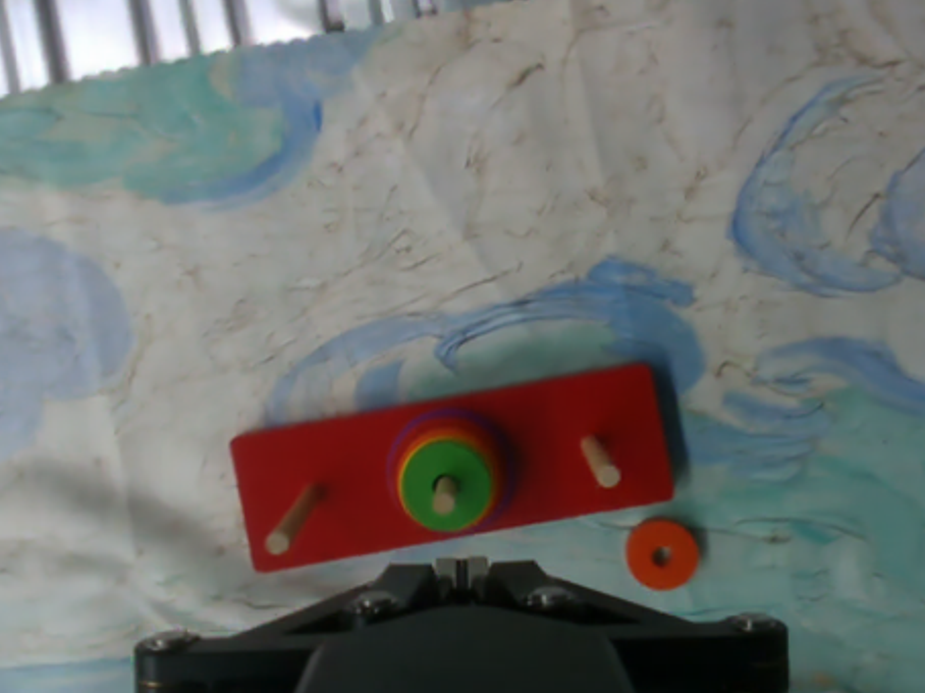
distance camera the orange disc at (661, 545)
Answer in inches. 15.3
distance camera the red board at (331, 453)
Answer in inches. 15.1
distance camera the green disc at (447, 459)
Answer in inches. 13.7
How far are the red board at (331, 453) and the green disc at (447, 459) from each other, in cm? 6.0
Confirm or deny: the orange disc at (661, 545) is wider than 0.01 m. Yes.
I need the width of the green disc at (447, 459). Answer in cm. 3.6
